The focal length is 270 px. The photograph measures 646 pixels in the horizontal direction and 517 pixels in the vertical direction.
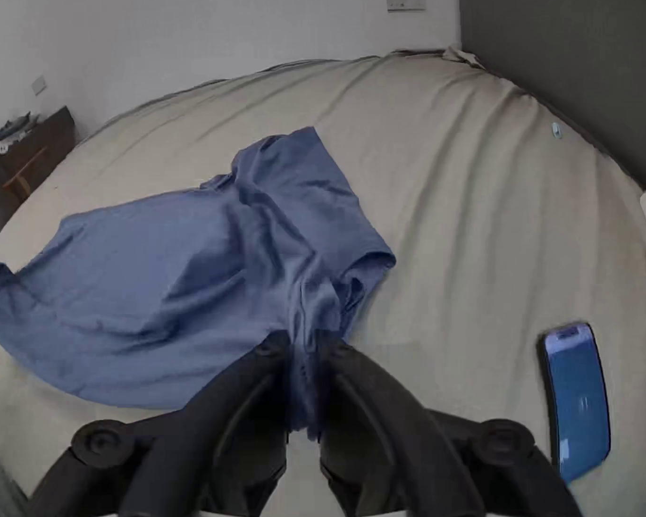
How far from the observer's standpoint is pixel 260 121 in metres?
0.560

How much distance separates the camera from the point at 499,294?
0.760 feet

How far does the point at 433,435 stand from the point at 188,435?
0.190ft

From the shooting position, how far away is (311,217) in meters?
0.268

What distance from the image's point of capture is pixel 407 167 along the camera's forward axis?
36.9 centimetres

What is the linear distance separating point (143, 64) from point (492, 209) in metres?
1.543

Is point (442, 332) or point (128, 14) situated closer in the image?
point (442, 332)

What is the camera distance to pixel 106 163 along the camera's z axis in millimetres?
611

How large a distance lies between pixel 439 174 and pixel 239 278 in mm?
304

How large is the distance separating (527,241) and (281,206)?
0.950 feet

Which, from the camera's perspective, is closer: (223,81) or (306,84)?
(306,84)

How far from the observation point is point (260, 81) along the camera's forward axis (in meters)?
0.835

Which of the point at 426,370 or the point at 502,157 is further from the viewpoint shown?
the point at 502,157

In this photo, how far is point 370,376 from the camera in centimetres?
7.9

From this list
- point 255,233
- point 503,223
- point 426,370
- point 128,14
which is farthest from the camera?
point 128,14

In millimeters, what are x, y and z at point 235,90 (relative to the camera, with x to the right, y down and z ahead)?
(-313, -610, 812)

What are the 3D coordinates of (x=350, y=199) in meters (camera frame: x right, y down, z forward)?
(0.035, -0.072, 0.321)

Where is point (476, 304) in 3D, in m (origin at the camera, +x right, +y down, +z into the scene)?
(0.147, 0.048, 0.231)

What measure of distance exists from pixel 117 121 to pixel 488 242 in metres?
1.581

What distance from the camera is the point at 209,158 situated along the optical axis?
0.482 m

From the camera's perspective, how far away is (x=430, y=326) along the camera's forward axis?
0.748ft

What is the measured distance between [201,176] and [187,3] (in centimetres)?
104.0

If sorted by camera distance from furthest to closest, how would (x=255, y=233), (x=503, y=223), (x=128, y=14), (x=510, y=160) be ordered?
1. (x=128, y=14)
2. (x=510, y=160)
3. (x=503, y=223)
4. (x=255, y=233)
